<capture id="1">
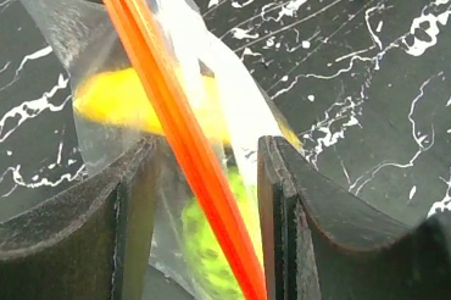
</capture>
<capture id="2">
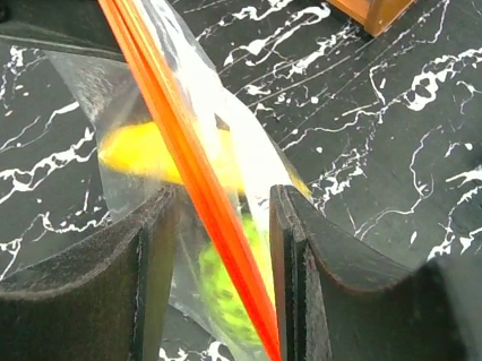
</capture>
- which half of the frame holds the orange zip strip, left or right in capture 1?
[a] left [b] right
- a
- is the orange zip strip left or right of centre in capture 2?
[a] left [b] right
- a
